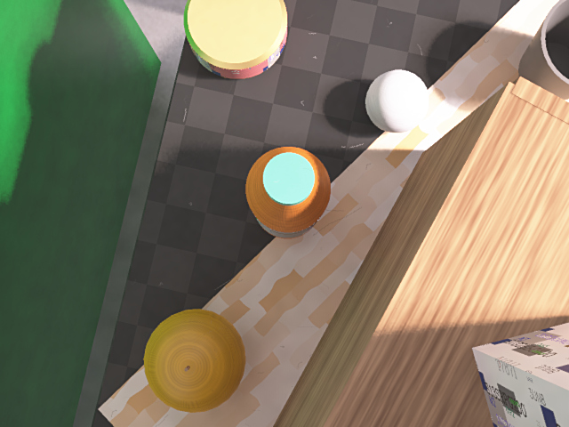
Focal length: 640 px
### I need to know: is the bottle at (288,190) over 500 millimetres from the camera? (yes/no)
No

### how far the point at (93,382) from the bottle at (288,190)
(Unit: mm) Just the number.
1007

### What depth does the camera see the ball at (396,101) at, in mm? Just the number.
496

